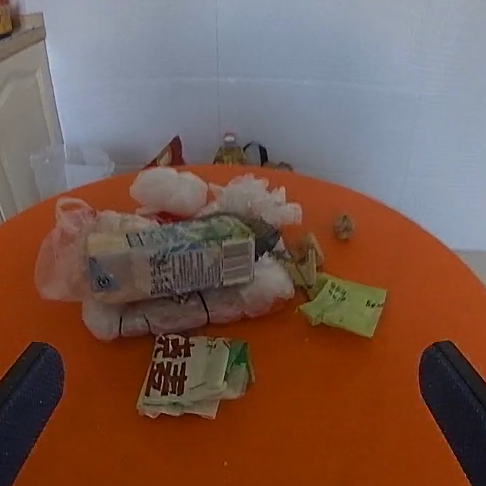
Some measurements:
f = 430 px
Operator: Compared with the right side of the image, does the left side show less or more of the green wrapper at (344, 304)?
Robot: less
Operator: If the green wrapper at (344, 304) were pushed directly away from the flat snack wrapper at (195, 376), would it move to the left or right in the image?
Robot: right
